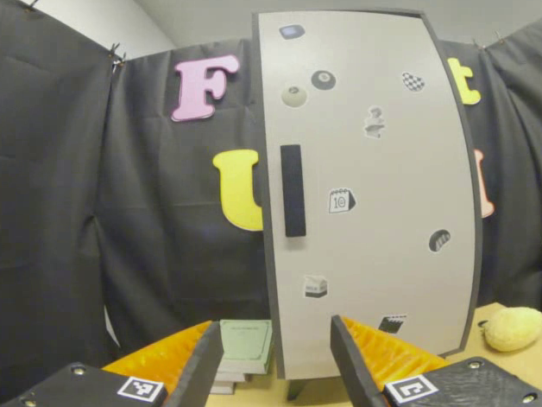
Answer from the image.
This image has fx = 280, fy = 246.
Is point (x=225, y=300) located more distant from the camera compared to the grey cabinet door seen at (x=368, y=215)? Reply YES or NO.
YES
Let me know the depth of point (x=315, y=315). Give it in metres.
0.470m
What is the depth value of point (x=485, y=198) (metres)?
0.861m
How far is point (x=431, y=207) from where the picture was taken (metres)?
0.456m
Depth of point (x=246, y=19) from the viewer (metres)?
2.263m
